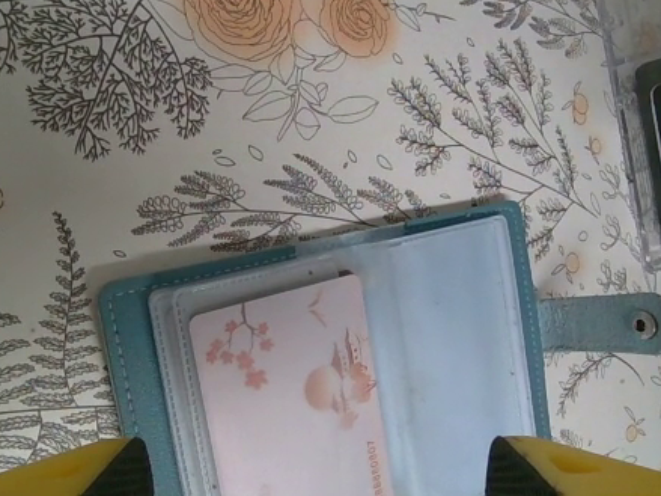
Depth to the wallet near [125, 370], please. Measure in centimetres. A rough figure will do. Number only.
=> 14
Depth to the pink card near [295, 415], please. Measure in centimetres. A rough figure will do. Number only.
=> 16
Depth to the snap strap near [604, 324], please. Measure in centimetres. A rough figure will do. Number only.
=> 22
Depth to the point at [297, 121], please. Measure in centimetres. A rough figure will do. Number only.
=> 18
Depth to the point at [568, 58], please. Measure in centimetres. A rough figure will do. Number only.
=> 25
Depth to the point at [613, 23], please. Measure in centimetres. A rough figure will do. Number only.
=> 27
